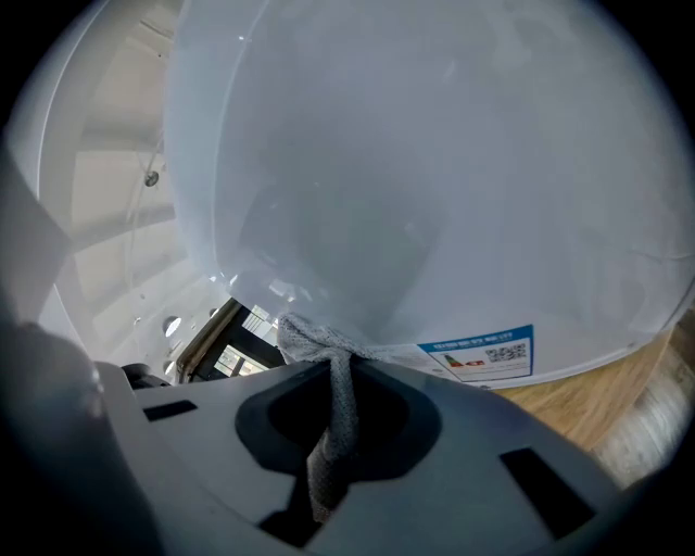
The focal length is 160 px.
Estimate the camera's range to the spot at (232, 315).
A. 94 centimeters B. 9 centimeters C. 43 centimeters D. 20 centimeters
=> C. 43 centimeters
